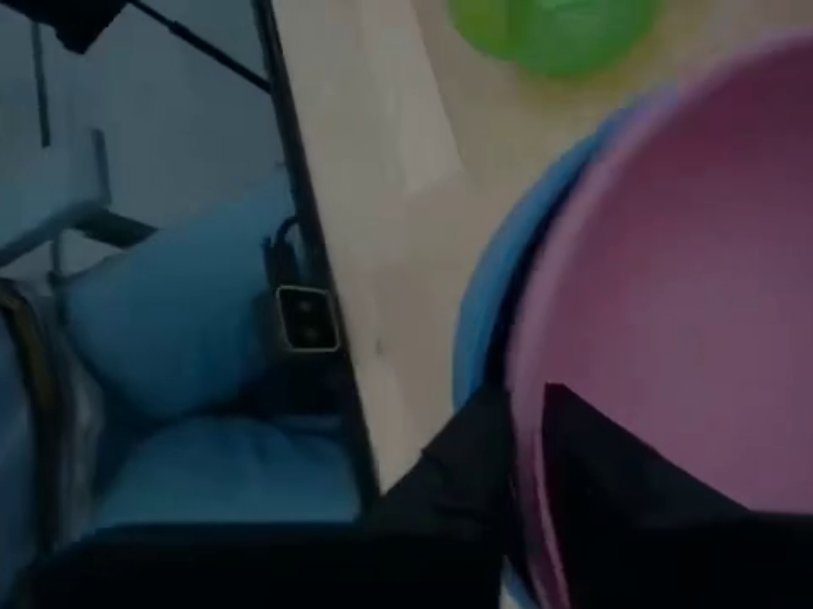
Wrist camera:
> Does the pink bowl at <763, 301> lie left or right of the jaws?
Right.
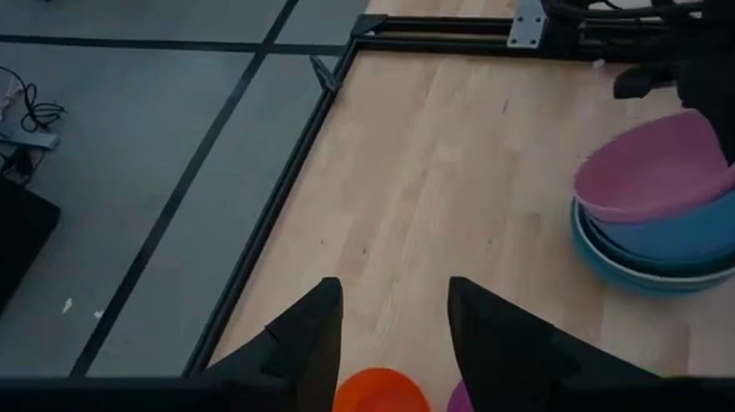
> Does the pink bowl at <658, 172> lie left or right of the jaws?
Right.
